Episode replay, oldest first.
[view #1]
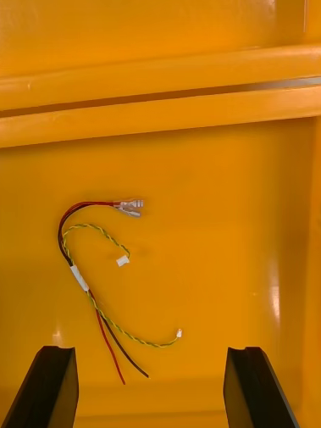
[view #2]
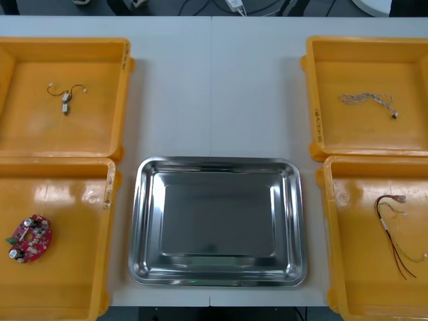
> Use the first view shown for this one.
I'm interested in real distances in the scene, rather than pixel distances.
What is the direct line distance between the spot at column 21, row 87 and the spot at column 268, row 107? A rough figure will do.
12 centimetres
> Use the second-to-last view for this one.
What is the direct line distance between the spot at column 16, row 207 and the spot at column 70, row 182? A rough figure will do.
5 centimetres
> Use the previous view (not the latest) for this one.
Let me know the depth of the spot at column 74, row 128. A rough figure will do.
16 centimetres
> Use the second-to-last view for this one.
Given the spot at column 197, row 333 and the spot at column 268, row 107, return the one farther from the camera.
The spot at column 197, row 333
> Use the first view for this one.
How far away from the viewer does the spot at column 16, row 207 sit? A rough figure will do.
25 centimetres
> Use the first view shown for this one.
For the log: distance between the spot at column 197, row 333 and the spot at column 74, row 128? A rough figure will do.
21 centimetres
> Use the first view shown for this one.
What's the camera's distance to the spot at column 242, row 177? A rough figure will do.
24 centimetres
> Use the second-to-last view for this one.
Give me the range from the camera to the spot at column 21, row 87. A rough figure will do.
16 centimetres
